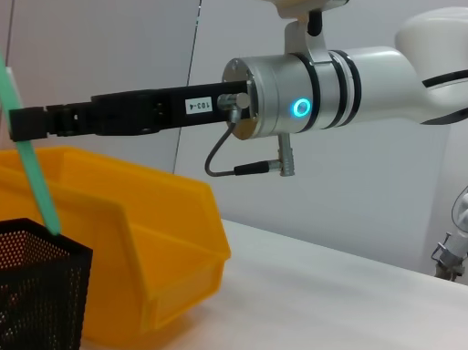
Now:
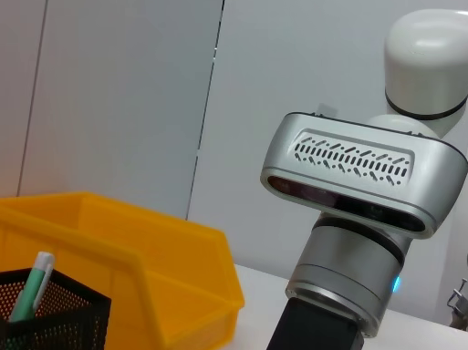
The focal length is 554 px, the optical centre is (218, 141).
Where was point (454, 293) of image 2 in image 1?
[438, 247]
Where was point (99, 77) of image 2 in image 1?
[79, 26]
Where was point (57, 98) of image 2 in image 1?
[35, 48]
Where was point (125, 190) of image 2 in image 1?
[109, 145]
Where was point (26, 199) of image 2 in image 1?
[6, 152]
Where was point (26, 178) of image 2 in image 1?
[4, 131]
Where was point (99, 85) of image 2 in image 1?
[79, 35]
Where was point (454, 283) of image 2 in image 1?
[439, 236]
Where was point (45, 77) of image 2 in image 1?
[20, 25]
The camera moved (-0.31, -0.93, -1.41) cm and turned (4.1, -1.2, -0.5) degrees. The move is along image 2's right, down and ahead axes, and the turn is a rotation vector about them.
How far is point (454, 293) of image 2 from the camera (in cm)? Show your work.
In image 1: (438, 247)
Lens distortion: small
Without the rotation = (438, 247) rotated by (-4.1, 1.2, 0.5) degrees = (454, 292)
Shift in y = 292 - 293 = -1 px, too small to triangulate
Depth by eye ~ 194.6 cm
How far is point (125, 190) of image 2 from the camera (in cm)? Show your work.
In image 1: (109, 145)
Lens distortion: small
Without the rotation = (109, 145) rotated by (-4.1, 1.2, 0.5) degrees = (120, 184)
Shift in y = 184 - 190 = -6 px, too small to triangulate
Depth by eye ~ 73.6 cm
